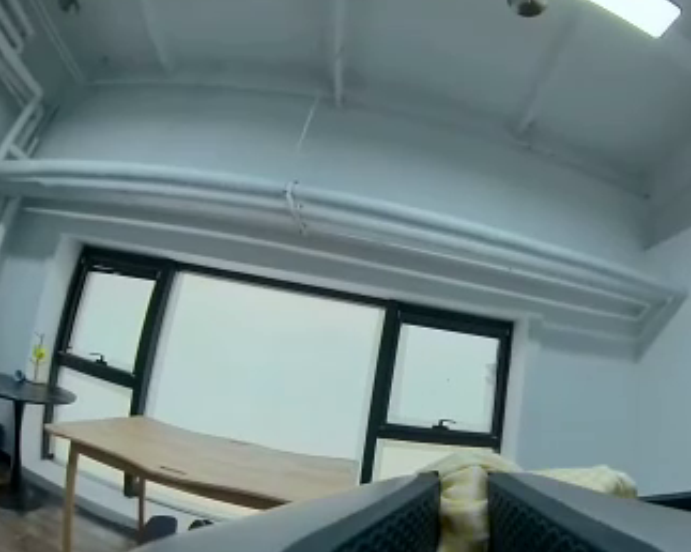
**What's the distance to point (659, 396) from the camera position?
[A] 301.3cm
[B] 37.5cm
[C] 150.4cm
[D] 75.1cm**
[C]

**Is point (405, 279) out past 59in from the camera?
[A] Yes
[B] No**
[A]

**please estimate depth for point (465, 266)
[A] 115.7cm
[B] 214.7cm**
[B]

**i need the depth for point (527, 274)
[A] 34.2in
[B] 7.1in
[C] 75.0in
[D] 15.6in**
[C]

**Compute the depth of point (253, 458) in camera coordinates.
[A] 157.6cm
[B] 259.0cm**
[A]

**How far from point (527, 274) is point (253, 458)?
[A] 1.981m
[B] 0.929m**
[A]

